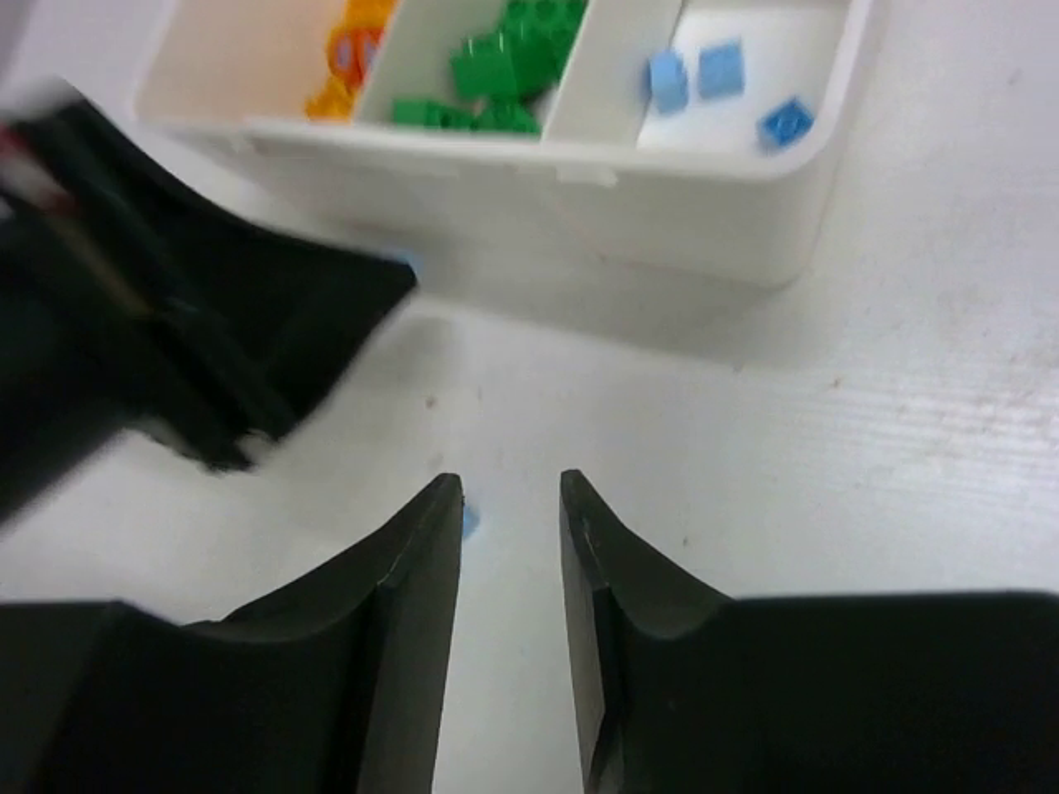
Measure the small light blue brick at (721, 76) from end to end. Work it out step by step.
True size ≈ 1.9 cm
Edge pixels: (721, 45), (721, 96)
Size in the image = 96 - 45 = 51 px
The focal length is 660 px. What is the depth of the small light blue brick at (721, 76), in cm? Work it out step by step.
Distance = focal length * true size / size in the image = 660 * 1.9 / 51 = 24.6 cm
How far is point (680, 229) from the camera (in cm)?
19.7
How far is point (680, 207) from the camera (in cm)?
17.9
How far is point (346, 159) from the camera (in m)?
0.227
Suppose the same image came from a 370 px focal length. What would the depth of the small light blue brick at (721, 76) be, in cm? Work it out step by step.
Distance = focal length * true size / size in the image = 370 * 1.9 / 51 = 13.8 cm
